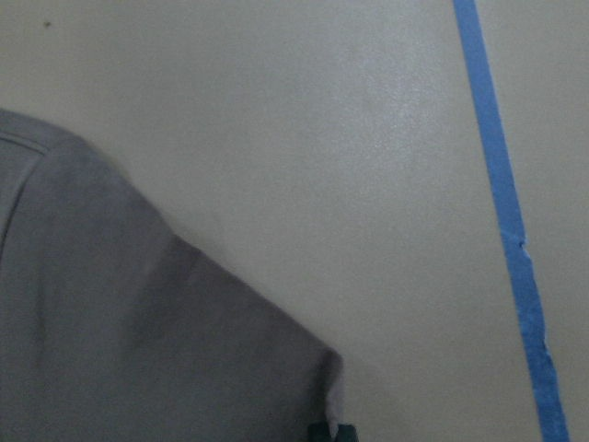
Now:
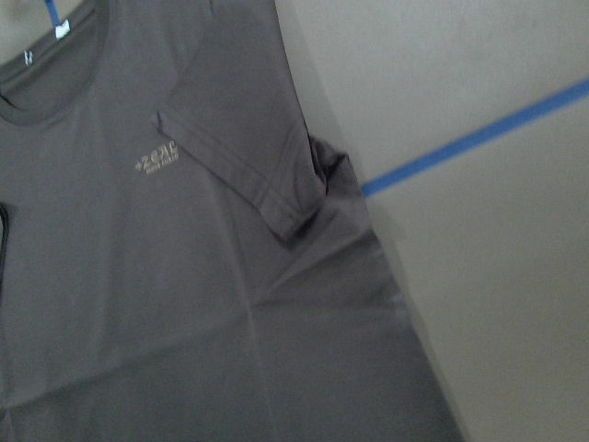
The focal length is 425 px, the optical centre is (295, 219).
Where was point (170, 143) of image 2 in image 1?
out of view
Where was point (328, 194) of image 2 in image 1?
out of view
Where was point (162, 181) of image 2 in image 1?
out of view
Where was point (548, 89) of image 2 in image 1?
out of view
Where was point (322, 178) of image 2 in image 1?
out of view
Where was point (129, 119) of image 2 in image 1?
out of view
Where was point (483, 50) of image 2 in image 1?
out of view
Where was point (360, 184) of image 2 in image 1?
out of view
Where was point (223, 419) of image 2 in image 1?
out of view
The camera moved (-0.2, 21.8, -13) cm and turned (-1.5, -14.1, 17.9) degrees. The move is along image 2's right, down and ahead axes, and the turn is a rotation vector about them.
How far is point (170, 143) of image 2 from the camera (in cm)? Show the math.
Same point in image 1: out of view, so can't triangulate
Estimated depth ≈ 36.1 cm
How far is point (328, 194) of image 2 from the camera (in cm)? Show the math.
Same point in image 1: out of view, so can't triangulate
Estimated depth ≈ 29.8 cm
